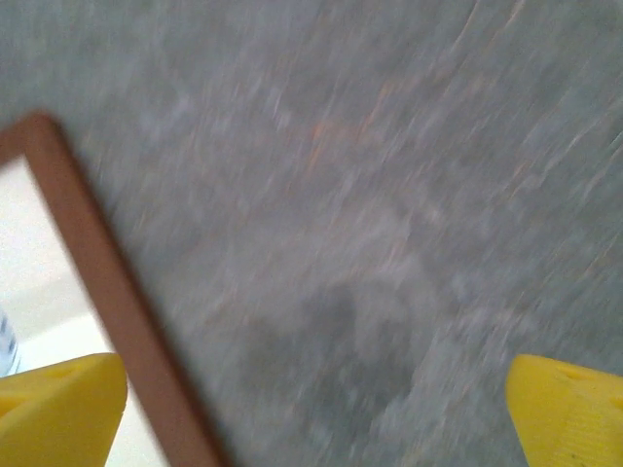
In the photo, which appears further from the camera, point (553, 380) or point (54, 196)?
point (54, 196)

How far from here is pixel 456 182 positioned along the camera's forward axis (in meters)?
0.214

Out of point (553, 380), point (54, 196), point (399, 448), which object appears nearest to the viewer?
point (553, 380)

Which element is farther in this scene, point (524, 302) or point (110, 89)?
point (110, 89)

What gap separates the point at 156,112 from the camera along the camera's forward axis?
0.752 ft

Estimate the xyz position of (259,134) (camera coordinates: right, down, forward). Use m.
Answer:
(-0.033, -0.056, 0.224)

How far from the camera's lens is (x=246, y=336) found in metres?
0.202

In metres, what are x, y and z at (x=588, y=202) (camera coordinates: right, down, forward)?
(0.152, -0.015, 0.210)

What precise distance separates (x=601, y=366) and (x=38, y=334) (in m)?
0.296

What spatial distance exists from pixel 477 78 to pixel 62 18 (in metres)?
0.265

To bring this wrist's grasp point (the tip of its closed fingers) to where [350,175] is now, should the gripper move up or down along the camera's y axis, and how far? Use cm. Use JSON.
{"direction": "up", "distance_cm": 6.6}

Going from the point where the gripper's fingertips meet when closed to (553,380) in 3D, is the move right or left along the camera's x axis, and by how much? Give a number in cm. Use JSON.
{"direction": "right", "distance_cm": 4.8}

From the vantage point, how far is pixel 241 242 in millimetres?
212

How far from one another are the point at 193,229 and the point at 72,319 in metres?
0.080

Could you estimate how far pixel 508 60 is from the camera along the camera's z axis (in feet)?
0.748

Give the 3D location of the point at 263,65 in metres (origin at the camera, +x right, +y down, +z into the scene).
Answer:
(-0.032, -0.101, 0.233)

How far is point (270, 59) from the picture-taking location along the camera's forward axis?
0.233m

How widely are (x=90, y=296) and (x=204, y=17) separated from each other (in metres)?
0.183

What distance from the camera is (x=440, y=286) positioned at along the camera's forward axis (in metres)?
0.204

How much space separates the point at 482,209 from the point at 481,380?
9.1 cm

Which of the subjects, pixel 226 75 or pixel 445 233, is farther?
pixel 226 75

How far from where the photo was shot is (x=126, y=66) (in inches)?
9.29

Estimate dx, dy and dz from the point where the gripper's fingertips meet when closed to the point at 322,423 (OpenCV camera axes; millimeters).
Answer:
(3, 63, 99)

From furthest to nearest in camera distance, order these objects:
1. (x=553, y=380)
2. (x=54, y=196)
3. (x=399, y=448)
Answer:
(x=54, y=196) > (x=399, y=448) > (x=553, y=380)

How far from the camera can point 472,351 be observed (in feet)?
0.646

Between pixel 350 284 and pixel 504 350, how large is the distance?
3.40 inches

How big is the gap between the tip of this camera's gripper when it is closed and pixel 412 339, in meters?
0.119
